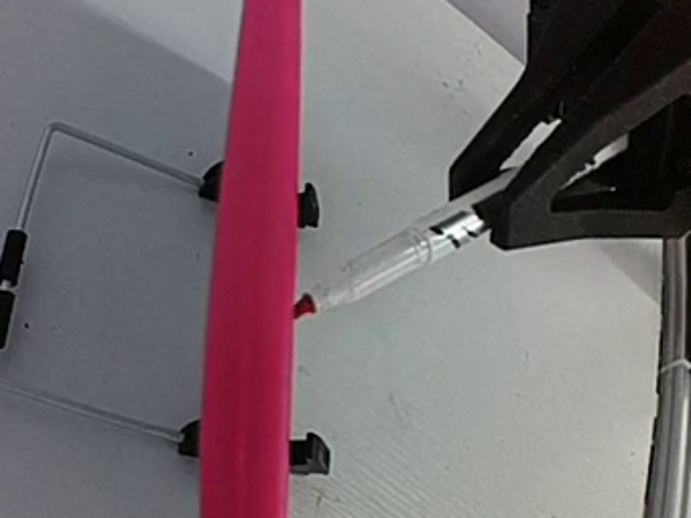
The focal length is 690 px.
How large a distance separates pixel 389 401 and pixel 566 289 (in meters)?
0.227

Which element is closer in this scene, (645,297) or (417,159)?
(417,159)

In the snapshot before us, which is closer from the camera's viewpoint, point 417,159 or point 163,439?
point 163,439

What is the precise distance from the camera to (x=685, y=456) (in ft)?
1.699

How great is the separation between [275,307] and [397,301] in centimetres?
39.6

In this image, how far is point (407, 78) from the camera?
0.586m

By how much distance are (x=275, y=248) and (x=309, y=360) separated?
13.22 inches

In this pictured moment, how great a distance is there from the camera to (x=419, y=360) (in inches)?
16.69

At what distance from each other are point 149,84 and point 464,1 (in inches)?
17.31

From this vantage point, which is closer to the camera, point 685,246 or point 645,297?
point 645,297

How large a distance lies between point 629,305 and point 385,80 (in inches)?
11.67

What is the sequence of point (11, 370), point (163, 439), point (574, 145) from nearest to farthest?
point (574, 145) → point (11, 370) → point (163, 439)

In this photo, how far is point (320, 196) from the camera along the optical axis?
17.75 inches

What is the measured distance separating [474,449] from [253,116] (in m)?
0.388

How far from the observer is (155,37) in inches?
17.57

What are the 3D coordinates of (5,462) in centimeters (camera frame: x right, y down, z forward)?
(-14.4, 8.9, 26.3)

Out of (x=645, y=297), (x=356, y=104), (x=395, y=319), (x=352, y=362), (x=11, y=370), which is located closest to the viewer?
(x=11, y=370)

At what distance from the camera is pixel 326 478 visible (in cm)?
34.8

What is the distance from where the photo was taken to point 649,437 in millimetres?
518

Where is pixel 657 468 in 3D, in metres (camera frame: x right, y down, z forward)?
(0.253, 0.166, 0.504)

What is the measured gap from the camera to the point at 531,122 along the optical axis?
0.537 ft

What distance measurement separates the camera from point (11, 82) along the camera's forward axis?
14.26 inches

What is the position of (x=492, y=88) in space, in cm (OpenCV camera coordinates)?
(14.7, -16.7, 66.1)
